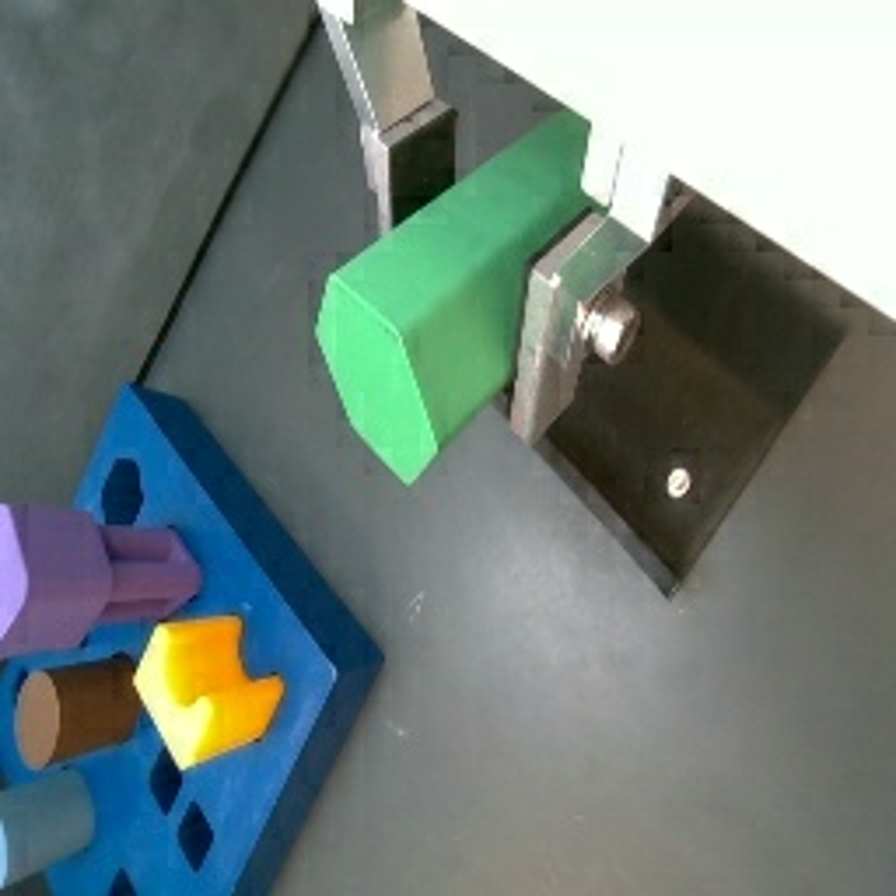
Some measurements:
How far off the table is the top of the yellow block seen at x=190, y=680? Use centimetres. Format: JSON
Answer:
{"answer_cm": 10.1}
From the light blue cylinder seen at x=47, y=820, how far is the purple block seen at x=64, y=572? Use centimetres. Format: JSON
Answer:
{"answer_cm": 15.6}
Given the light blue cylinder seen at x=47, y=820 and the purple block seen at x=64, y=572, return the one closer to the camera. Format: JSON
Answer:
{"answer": "purple block"}
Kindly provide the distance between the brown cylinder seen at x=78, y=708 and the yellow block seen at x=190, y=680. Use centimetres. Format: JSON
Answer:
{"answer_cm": 8.7}
